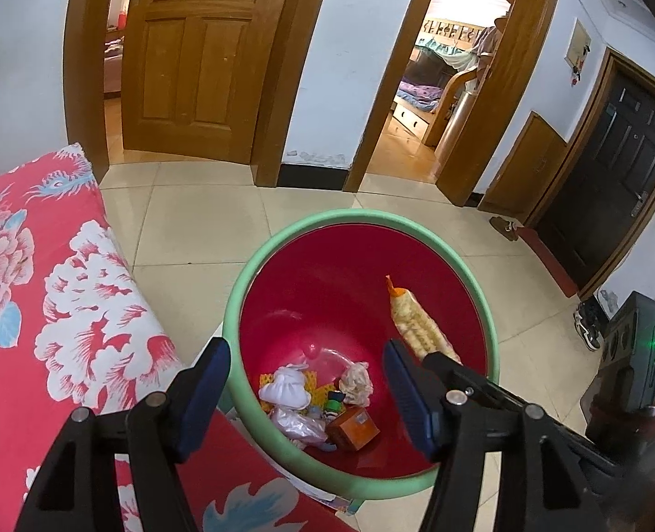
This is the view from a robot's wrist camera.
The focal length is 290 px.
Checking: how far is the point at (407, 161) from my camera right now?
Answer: ~2.17 m
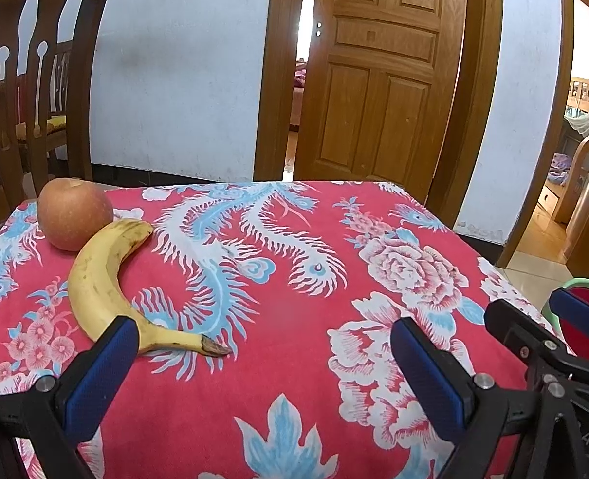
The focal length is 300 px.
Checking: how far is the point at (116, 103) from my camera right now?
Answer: ~1.23 m
